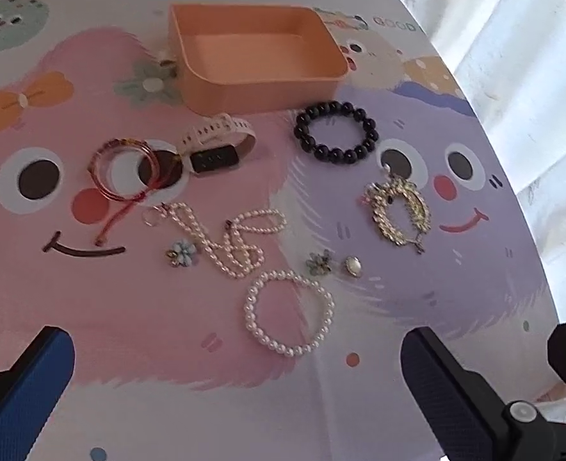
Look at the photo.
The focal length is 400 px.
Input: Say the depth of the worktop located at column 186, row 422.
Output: Around 259 mm.
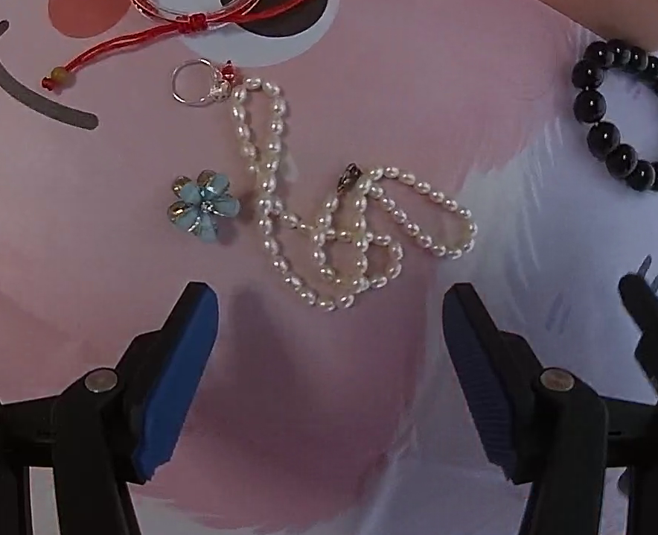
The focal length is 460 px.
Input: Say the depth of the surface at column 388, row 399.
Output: Around 161 mm.
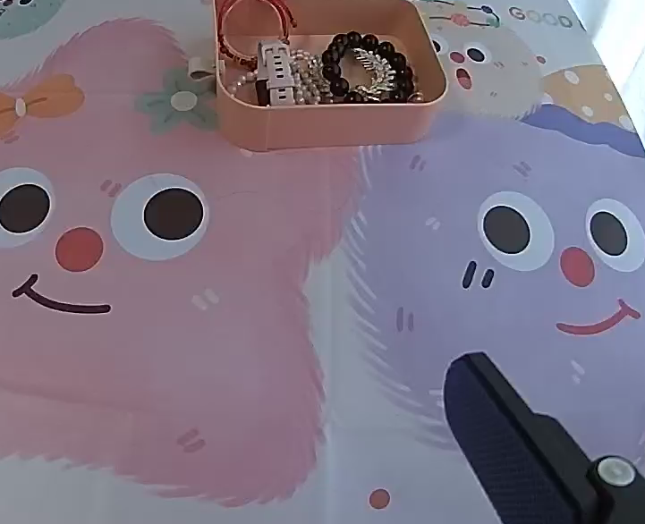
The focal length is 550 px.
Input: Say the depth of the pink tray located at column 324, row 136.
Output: Around 401 mm.
